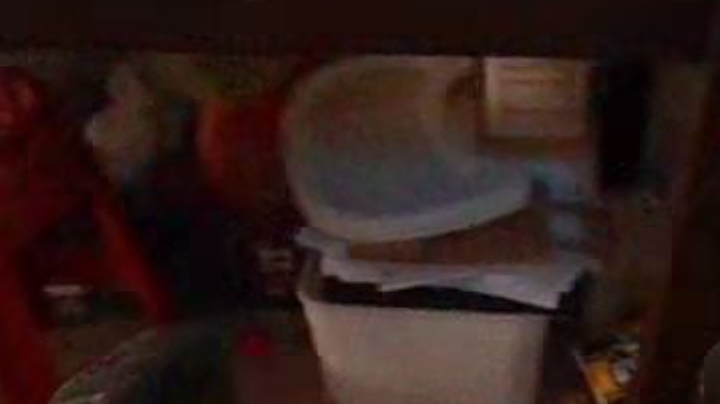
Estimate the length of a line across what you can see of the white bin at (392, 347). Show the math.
Physical size ≈ 29.7 cm
Endpoints: (310, 329), (539, 381)
Size in pixels = √((539 − 310)² + (381 − 329)²) = 235 px
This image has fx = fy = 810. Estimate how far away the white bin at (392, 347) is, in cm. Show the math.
Depth = focal length × physical size ÷ size in pixels = 810 × 29.7 ÷ 235 = 102.4 cm
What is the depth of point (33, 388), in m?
0.954
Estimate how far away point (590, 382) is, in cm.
103.3
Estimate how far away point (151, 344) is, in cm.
8.6
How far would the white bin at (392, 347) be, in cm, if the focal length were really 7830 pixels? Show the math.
Depth = focal length × physical size ÷ size in pixels = 7830 × 29.7 ÷ 235 = 989.6 cm
